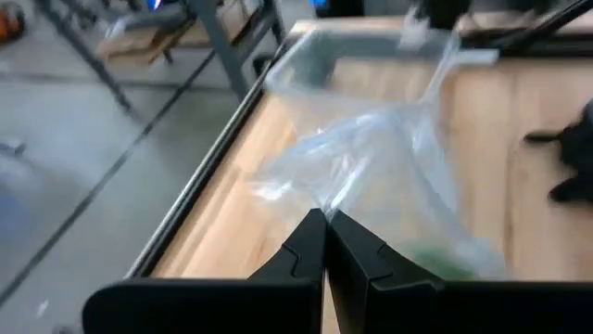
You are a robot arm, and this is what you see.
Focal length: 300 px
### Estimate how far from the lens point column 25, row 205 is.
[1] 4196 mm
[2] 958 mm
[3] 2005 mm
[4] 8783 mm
3

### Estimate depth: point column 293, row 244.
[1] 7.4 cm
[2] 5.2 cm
1

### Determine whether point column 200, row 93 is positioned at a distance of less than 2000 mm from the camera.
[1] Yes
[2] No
2

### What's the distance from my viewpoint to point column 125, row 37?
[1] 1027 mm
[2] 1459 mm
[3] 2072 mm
3

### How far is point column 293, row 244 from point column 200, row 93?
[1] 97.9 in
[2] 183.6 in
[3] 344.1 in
1

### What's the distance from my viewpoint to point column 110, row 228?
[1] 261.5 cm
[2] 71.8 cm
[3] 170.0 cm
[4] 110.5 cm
3

